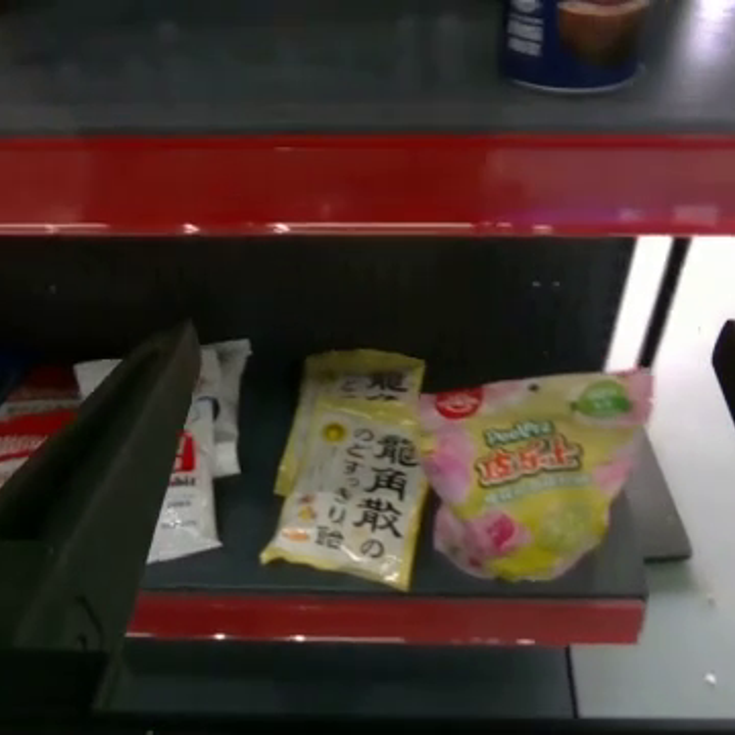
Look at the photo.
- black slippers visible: False
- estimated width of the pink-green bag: 6.1 in
